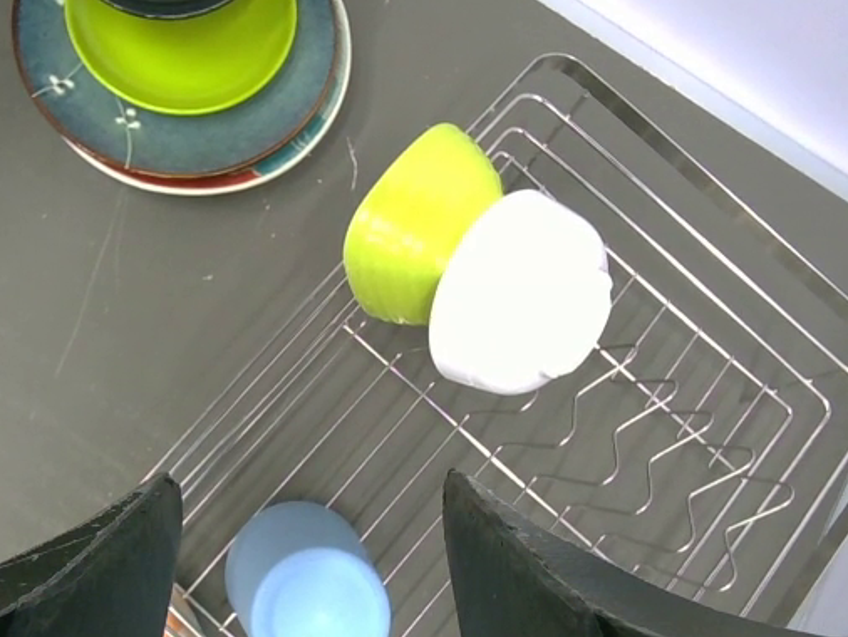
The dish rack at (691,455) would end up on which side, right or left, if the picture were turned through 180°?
Left
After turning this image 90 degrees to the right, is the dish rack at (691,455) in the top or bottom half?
Bottom
